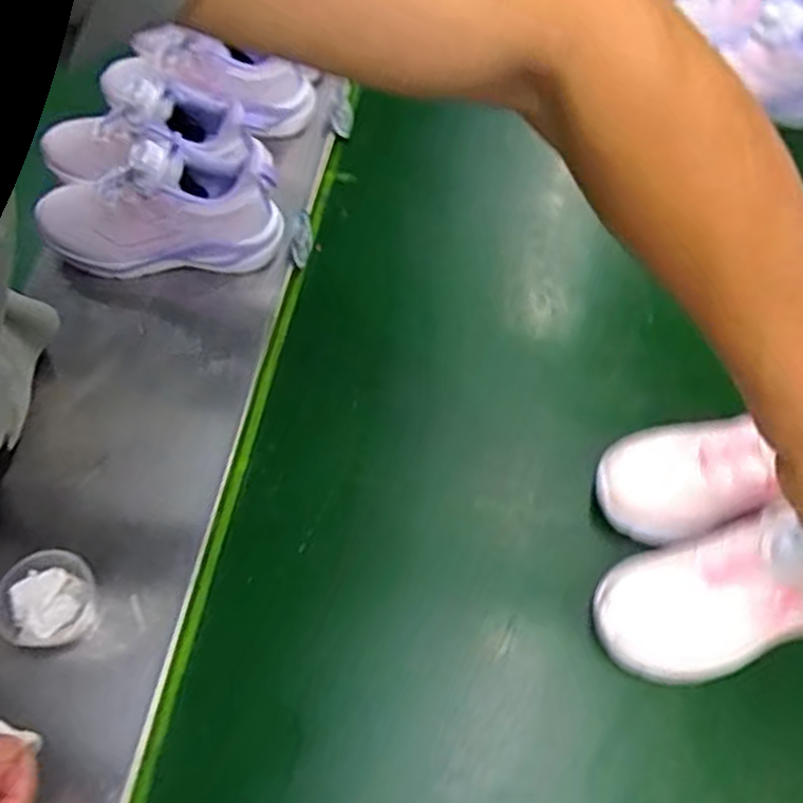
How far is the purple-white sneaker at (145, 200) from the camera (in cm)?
69.9
